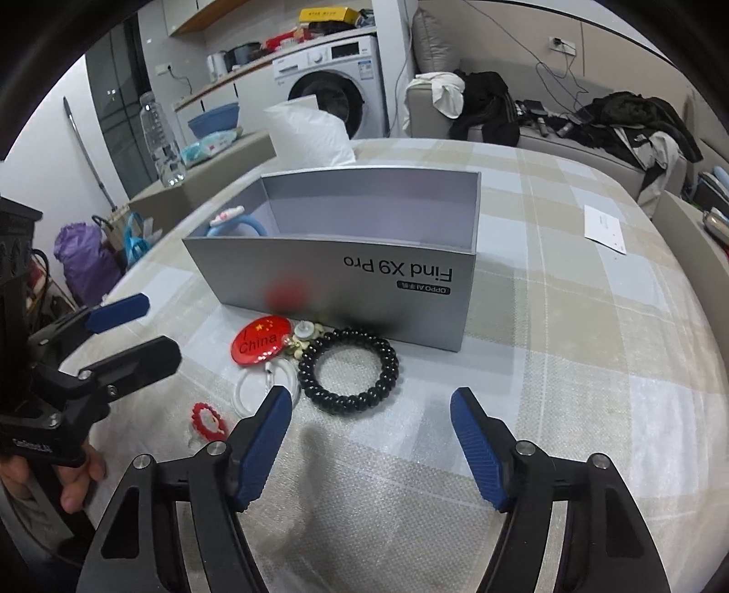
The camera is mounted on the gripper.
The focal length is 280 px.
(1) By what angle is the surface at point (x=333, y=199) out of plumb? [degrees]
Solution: 1
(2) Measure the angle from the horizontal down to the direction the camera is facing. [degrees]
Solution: 44
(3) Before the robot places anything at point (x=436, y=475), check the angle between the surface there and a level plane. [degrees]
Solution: 0
